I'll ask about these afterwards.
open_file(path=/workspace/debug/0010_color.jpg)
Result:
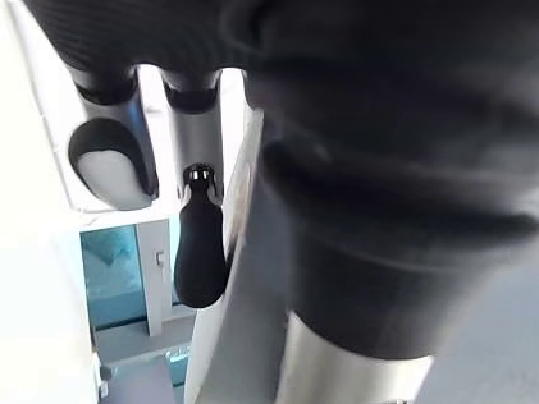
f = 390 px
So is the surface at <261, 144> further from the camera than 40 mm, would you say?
Yes
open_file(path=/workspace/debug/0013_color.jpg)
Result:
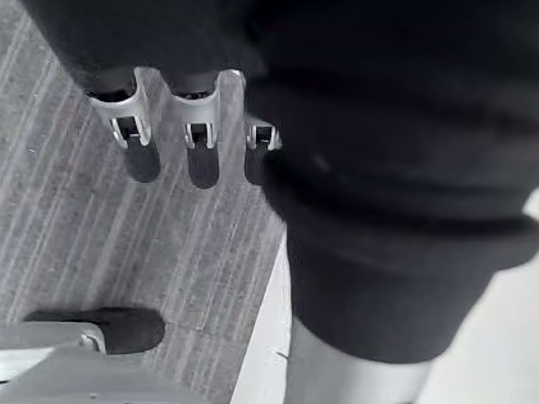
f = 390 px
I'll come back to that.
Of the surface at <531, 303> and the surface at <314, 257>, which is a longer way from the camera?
surface at <531, 303>
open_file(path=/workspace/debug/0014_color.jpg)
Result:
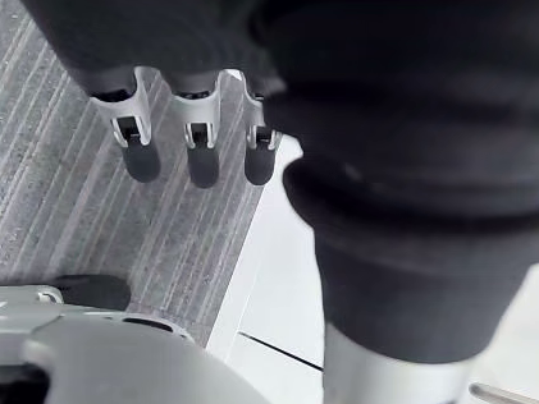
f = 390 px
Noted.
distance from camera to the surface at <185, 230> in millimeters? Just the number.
589
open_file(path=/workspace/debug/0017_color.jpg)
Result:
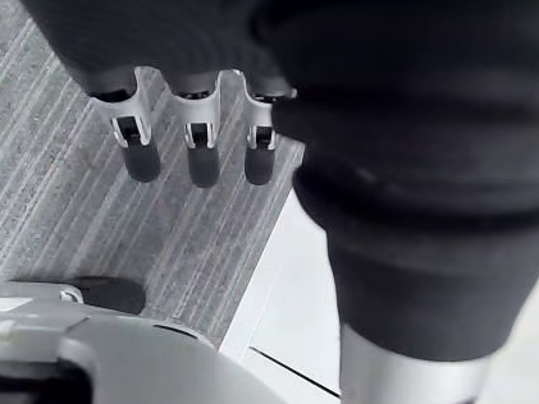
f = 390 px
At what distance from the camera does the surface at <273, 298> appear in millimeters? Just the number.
576
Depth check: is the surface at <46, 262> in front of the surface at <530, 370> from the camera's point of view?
No
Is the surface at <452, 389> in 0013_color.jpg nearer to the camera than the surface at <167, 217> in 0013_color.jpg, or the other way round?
surface at <452, 389> in 0013_color.jpg
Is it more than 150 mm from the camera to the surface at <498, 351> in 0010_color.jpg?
No
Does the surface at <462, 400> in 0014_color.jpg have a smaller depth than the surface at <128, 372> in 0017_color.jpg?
No
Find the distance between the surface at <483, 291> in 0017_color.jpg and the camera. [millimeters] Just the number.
63
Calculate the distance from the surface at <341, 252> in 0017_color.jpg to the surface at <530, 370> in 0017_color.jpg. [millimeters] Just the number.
281
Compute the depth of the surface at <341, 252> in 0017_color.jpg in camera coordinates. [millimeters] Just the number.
68
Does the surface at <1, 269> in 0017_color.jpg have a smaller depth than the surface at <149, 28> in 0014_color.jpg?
No
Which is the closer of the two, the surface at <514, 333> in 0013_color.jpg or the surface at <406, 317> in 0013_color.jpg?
surface at <406, 317> in 0013_color.jpg
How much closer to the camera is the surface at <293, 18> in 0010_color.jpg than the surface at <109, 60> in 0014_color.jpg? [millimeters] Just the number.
37
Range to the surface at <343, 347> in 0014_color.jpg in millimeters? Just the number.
73
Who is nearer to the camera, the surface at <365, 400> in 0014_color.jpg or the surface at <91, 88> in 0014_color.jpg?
surface at <365, 400> in 0014_color.jpg
